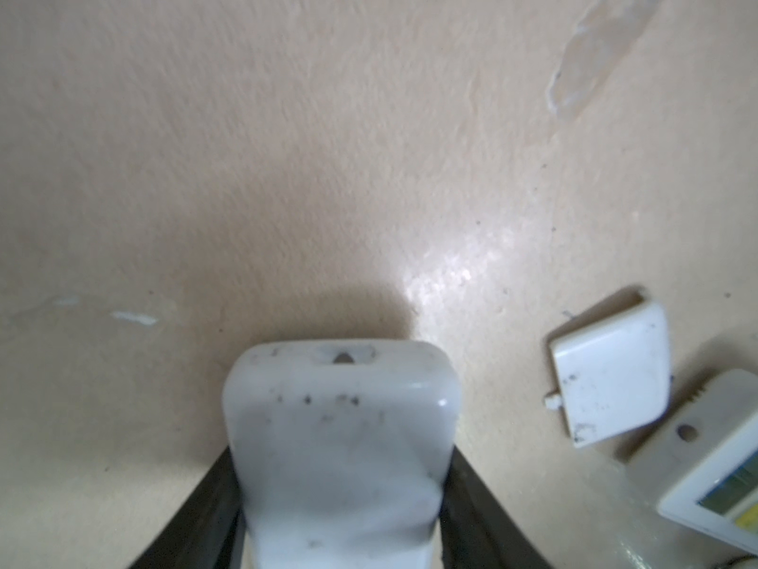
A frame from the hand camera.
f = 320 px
Question: For pointing straight at the loose white battery cover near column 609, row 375, is the needed shift up or down in the camera frame?
Answer: up

Question: What's the camera's distance to the loose white battery cover in inches? A rough figure will do. Leave out the unit.
Answer: 4

Question: What lateral offset separates the loose white battery cover from the gripper's fingertips in inches? A rough figure will do. Leave out the unit. Use signs: + is right.
Answer: +3

